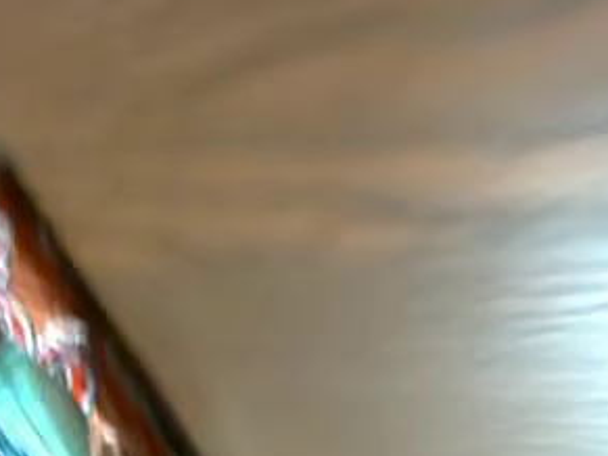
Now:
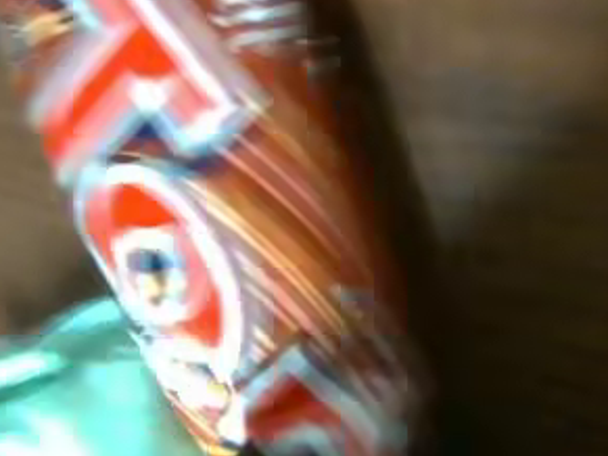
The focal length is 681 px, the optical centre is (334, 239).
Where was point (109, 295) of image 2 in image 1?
[11, 349]
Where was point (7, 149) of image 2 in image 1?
out of view
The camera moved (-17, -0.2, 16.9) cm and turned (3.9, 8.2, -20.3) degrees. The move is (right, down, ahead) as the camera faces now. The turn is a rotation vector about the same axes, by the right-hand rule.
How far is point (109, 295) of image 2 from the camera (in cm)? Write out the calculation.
Match in image 1: (11, 349)
Lens distortion: small
Without the rotation = (11, 349) rotated by (-3.9, -8.2, 20.3) degrees = (-149, 259)
Shift in x = -149 − 109 = -258 px
Pixels from centre = -149 − 334 = -483 px
Depth = (focal length × move right − pixels from centre × move ahead) / shift = (681 × (-17) − (-483) × 16.9) / (-258) = (-11577 − (-8162.7)) / (-258) = -3414.3 / (-258) = 13.2 cm
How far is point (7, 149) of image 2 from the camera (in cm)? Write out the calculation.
Match in image 1: out of view, so can't triangulate
Depth by eye ≈ 13.7 cm
